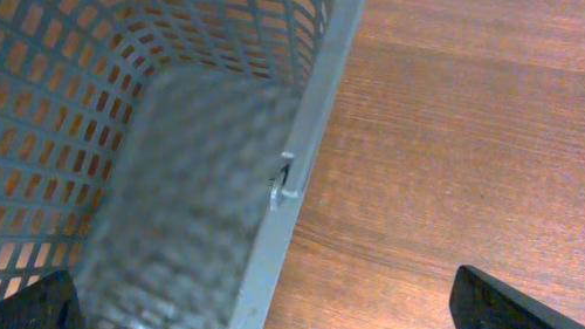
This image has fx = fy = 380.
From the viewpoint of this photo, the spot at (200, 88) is 48.7 centimeters away.
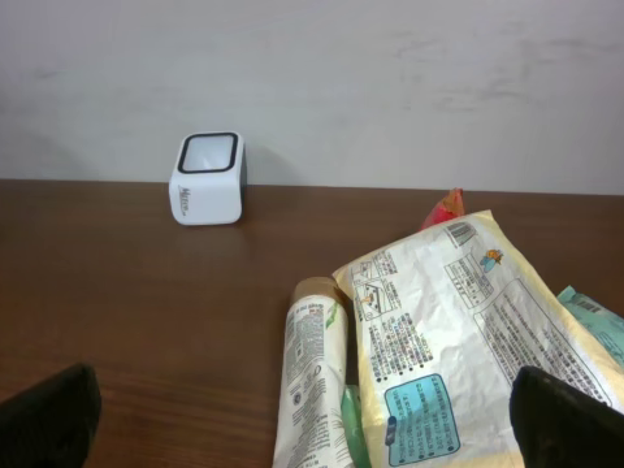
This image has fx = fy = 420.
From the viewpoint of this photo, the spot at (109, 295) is 41.9 centimeters away.
